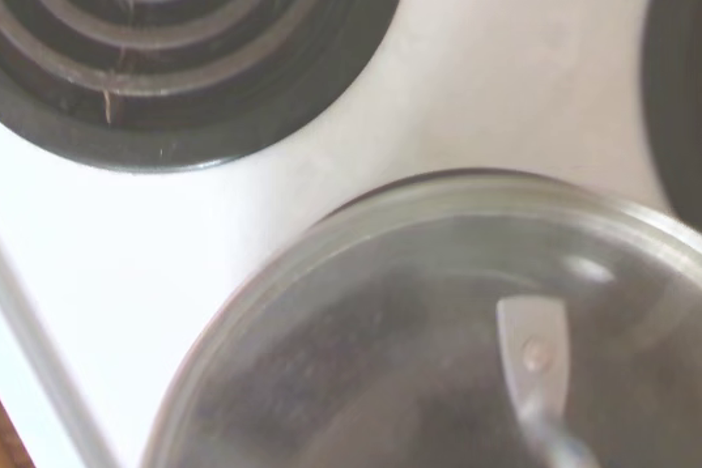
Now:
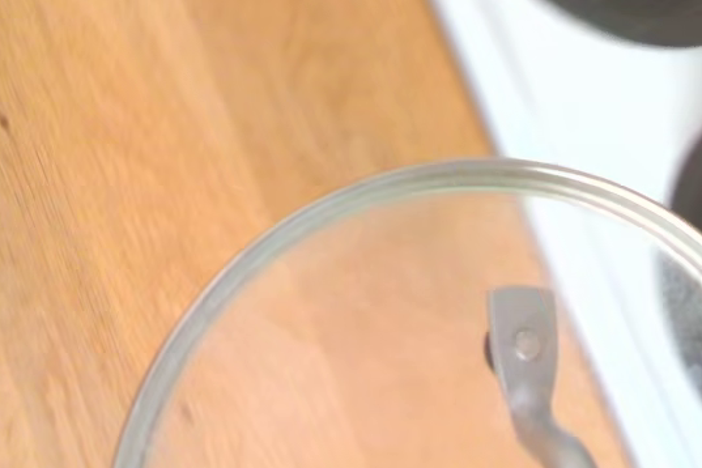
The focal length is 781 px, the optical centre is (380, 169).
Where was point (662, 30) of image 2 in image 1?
[201, 140]
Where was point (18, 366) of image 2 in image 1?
out of view
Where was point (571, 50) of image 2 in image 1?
[72, 203]
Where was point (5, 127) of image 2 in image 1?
out of view
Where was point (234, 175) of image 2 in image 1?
out of view
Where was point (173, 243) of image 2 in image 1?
out of view
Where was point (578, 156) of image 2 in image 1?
[88, 348]
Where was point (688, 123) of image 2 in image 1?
[252, 259]
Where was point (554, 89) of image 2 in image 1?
[49, 264]
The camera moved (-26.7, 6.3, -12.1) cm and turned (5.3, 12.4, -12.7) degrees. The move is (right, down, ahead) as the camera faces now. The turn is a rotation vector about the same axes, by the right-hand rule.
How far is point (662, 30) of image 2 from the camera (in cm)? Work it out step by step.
Same point in image 1: (201, 140)
Lens distortion: small
Corrected for the turn = (201, 140) rotated by (-5.3, -12.4, 12.7) degrees = (16, 151)
Parallax in x = 16 - 662 = -646 px
Pixels from centre = 16 - 380 = -364 px
Depth = (focal length * move right - pixels from centre * move ahead) / parallax = (781 * (-26.7) - (-364) * (-12.1)) / (-646) = (-20852.7 - 4404.4) / (-646) = -25257.1 / (-646) = 39.1 cm
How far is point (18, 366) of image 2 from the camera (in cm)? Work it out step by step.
Same point in image 1: out of view, so can't triangulate
Depth ~ 26.2 cm
